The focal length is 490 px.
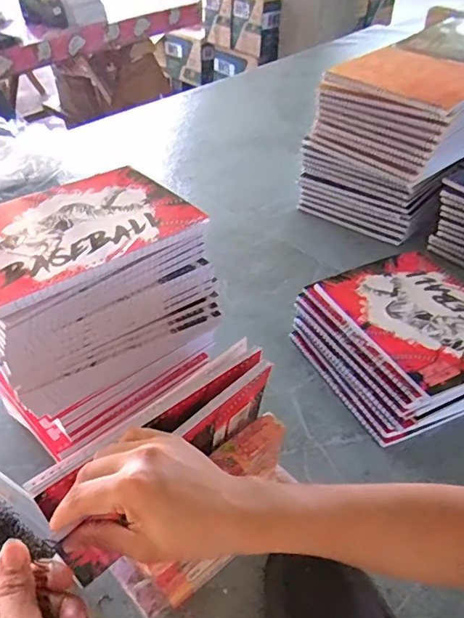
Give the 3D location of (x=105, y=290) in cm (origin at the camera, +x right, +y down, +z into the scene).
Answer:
(-10.4, -1.4, 40.1)

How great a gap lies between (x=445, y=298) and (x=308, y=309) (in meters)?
0.153

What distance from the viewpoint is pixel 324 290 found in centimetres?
59.4

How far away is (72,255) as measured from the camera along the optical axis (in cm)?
39.3

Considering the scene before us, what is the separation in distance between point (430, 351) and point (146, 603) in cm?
36.1

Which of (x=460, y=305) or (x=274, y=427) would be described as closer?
(x=274, y=427)

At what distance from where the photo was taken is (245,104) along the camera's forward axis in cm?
134.4

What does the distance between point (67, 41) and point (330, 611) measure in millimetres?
2197

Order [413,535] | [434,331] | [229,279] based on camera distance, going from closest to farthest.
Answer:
[413,535], [434,331], [229,279]

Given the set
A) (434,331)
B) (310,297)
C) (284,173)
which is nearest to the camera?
(434,331)

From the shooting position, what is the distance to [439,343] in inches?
20.79

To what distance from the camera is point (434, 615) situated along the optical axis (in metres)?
0.398

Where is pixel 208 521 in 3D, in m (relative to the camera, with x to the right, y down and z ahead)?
(-0.013, 0.120, 0.267)

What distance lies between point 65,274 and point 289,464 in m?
0.306

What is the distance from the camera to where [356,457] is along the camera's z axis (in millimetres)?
526

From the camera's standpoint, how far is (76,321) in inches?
15.30

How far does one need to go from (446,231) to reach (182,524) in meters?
0.667

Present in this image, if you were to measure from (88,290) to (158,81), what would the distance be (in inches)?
99.98

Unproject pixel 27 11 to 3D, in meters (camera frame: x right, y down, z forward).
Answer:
(-0.876, -1.257, 2.183)

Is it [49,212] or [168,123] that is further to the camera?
[168,123]

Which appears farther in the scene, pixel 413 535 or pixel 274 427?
pixel 274 427

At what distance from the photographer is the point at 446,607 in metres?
0.399

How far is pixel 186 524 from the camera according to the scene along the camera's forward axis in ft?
0.861
